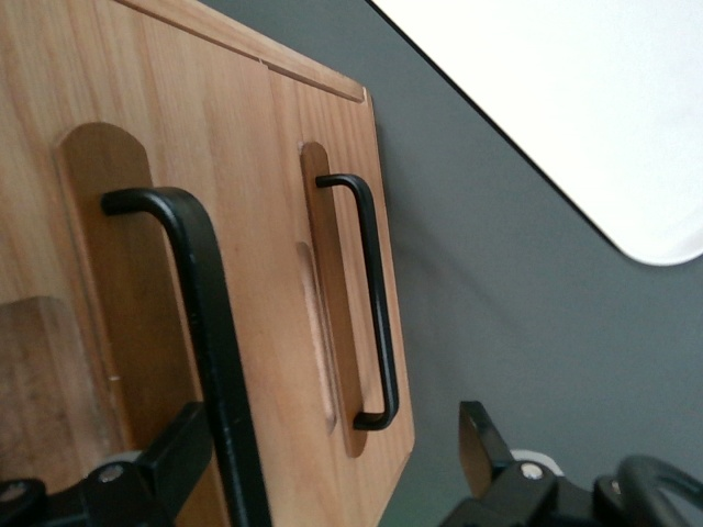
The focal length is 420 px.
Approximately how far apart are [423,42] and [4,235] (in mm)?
327

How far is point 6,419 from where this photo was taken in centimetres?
10.4

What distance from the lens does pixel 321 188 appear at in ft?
0.870

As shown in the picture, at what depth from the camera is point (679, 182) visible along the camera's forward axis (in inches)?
11.55

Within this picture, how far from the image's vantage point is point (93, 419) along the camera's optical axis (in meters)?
0.122

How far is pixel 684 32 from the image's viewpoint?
0.910 ft

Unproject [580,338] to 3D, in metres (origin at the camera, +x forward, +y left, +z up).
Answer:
(0.340, -0.181, -0.061)

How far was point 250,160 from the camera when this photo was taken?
20.2 cm

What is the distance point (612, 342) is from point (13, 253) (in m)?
0.371

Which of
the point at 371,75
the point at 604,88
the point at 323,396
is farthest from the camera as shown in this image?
the point at 371,75

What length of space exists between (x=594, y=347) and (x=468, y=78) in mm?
238

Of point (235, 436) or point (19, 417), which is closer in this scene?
point (19, 417)

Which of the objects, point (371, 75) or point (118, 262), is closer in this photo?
point (118, 262)

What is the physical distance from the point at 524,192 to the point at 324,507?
26.6 cm

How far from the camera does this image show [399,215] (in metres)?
0.382

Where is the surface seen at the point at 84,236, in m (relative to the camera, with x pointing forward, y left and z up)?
(0.121, 0.078, 0.008)

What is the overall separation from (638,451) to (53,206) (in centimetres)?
41.8

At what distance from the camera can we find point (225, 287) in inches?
5.13

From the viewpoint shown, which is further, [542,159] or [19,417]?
[542,159]

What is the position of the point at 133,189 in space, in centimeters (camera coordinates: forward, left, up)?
(12.3, 6.6, 2.2)

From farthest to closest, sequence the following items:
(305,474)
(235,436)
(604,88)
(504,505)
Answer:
(604,88), (305,474), (235,436), (504,505)

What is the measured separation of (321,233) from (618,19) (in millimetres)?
254

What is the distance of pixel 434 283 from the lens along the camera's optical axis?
0.381 m
